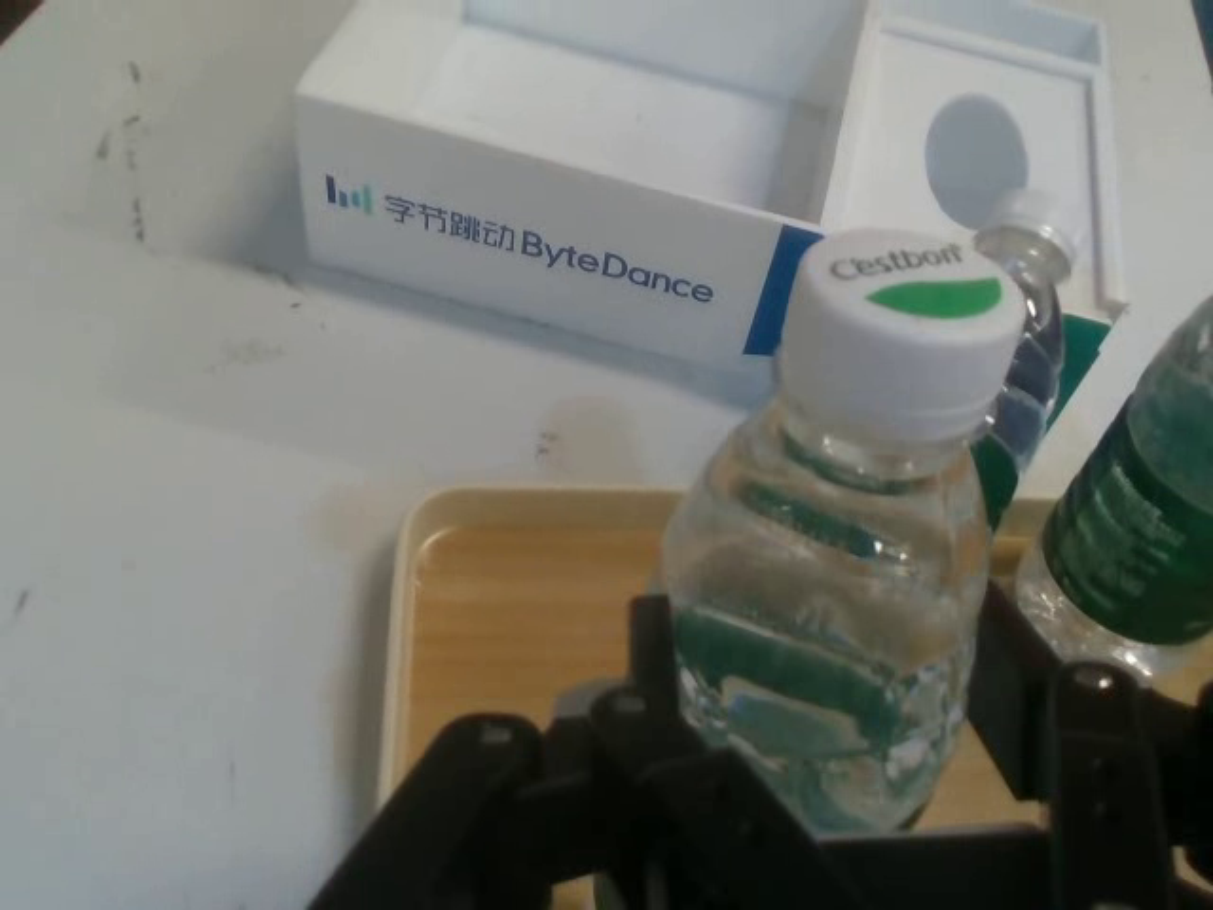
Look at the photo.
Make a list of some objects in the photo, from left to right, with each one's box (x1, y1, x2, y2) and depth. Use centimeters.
1. white box: [298, 0, 1101, 368], 52.7 cm
2. wooden tray: [379, 487, 1048, 827], 37.5 cm
3. white box: [821, 0, 1126, 322], 46.6 cm

